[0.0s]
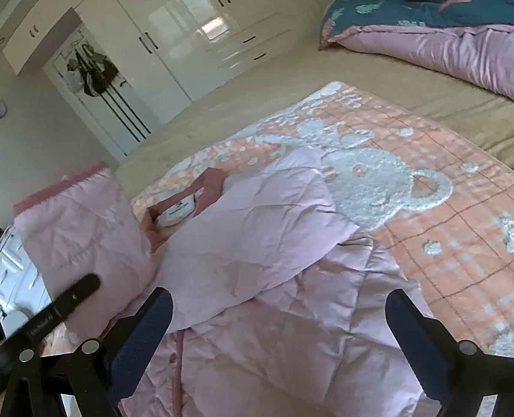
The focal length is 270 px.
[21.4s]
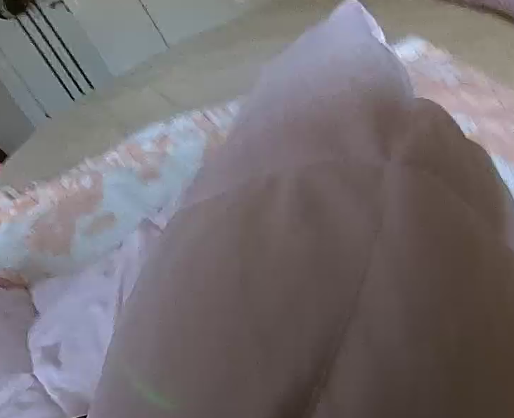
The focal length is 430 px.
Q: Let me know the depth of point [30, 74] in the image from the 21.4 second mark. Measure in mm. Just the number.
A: 2991
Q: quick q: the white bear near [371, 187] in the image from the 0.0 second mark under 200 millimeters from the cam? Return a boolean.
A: False
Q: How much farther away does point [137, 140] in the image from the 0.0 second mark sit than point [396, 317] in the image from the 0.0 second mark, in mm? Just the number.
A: 3017
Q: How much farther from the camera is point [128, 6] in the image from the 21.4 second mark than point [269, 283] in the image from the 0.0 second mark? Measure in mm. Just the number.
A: 2075
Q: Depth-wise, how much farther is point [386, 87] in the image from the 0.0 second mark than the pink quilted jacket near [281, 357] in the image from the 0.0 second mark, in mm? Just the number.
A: 301
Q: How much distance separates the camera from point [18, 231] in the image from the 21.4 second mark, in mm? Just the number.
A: 689
